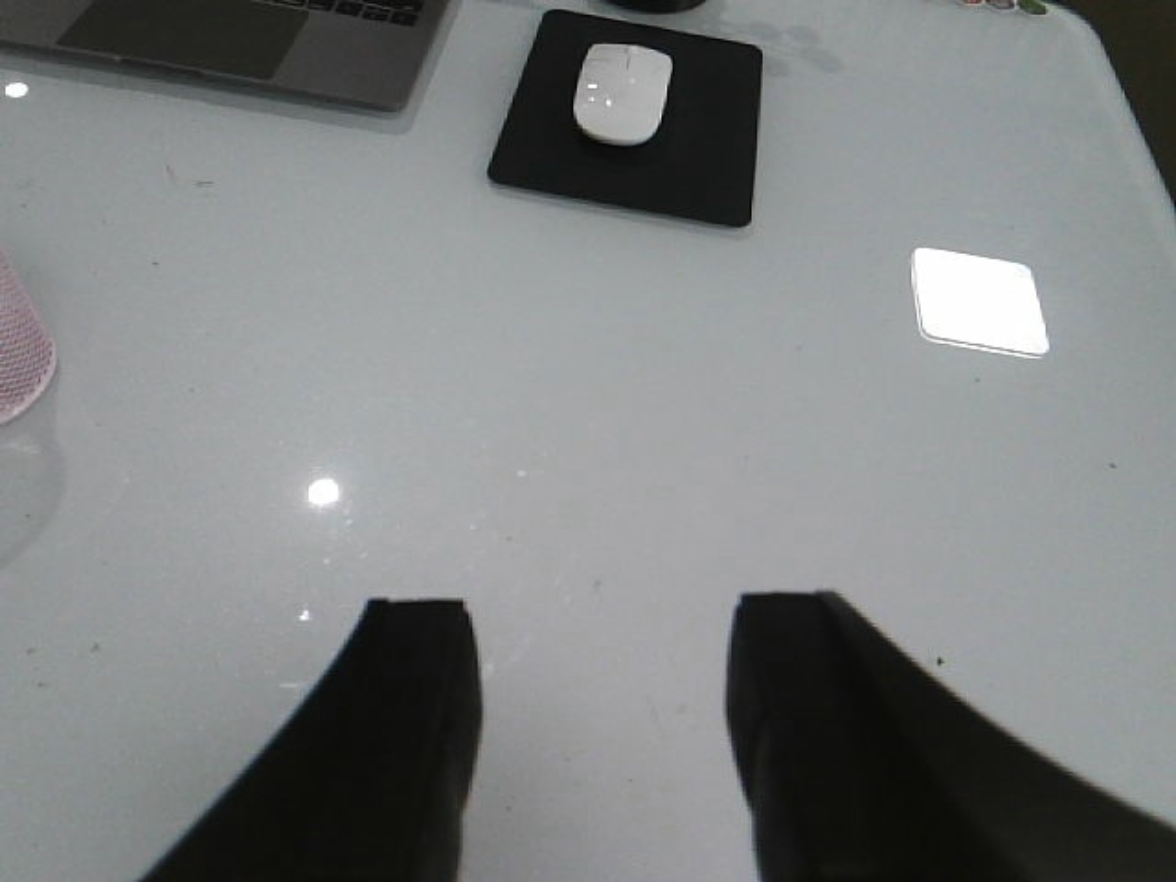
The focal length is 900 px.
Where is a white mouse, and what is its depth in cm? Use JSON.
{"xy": [621, 87], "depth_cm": 58.5}
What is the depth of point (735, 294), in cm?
51.5
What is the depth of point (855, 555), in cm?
41.9
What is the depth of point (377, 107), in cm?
57.3
